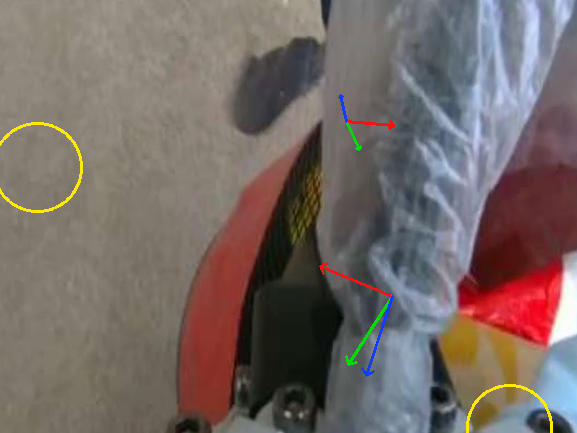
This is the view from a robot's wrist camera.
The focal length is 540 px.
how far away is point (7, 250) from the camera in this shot approximately 32 centimeters
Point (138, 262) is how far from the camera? approximately 37 centimeters
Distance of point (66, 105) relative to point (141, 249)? approximately 9 centimeters
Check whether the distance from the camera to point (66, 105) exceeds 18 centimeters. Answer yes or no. yes
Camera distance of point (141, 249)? approximately 37 centimeters
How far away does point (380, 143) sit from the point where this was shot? approximately 9 centimeters
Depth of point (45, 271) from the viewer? approximately 33 centimeters
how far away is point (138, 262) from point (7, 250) approximately 8 centimeters
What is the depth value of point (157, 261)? approximately 37 centimeters
